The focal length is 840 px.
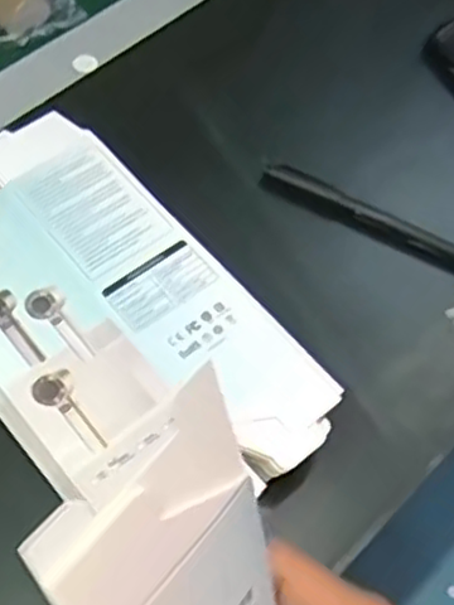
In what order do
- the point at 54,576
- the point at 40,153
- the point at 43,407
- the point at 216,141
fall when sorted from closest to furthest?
the point at 54,576 → the point at 43,407 → the point at 40,153 → the point at 216,141

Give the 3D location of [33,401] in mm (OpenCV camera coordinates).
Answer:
(-85, 44, 370)

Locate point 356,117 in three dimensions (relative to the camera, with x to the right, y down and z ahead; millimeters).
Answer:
(81, -116, 523)

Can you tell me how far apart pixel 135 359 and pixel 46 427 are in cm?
4.9

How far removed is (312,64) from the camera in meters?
0.552

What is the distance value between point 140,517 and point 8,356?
0.720 feet

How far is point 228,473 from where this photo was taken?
0.194 meters

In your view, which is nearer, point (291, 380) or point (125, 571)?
point (125, 571)

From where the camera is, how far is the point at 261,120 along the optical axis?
0.522 metres

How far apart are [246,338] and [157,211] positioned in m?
0.084

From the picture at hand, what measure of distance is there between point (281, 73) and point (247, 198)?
0.386 ft

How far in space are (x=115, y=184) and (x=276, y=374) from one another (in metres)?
0.131

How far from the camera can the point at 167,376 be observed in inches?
14.87

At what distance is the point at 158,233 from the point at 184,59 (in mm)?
165

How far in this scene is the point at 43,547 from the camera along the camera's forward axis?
0.160 metres

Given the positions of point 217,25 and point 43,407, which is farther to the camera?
point 217,25

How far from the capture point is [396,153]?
504 millimetres

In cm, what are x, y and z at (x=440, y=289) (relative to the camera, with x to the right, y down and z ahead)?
(11.8, -0.7, 45.9)

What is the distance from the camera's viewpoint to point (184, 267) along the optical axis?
40.1cm

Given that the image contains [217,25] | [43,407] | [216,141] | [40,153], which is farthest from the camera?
[217,25]

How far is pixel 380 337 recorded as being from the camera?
45.9 centimetres

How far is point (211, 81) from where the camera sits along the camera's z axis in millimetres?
530

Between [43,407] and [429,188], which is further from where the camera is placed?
[429,188]
